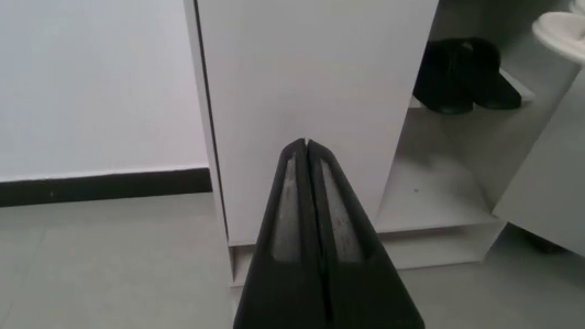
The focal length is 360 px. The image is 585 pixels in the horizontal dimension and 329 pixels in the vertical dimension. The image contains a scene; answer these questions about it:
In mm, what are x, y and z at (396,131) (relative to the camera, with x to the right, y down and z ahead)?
(147, -47, 519)

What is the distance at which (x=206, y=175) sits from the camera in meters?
0.889

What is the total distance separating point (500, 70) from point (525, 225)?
0.950ft

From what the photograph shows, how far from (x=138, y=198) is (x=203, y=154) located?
0.216m

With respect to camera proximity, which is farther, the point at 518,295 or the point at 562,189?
the point at 518,295

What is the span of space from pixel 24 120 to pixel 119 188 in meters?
0.248

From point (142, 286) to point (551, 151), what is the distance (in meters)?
0.793

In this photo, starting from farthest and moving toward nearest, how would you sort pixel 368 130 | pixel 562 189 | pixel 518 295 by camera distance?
pixel 518 295 → pixel 562 189 → pixel 368 130

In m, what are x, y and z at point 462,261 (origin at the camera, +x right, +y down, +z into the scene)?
(0.379, 0.217, 0.817)

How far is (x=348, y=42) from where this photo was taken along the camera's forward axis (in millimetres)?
417

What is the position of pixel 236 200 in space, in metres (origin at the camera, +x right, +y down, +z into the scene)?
(-0.085, 0.056, 0.548)

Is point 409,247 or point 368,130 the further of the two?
point 409,247

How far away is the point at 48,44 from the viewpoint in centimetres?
64.8

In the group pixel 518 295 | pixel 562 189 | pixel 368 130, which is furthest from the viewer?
pixel 518 295

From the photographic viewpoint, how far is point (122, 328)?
2.224 feet

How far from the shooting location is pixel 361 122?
0.498 meters

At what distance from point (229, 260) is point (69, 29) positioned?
51.2 cm

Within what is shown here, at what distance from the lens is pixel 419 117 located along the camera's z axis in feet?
3.011

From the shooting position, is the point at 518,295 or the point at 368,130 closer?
the point at 368,130

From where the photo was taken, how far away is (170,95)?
2.453ft

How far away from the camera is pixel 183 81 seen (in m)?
0.734

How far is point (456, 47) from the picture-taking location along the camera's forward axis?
2.154 feet

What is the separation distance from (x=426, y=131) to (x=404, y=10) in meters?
0.533
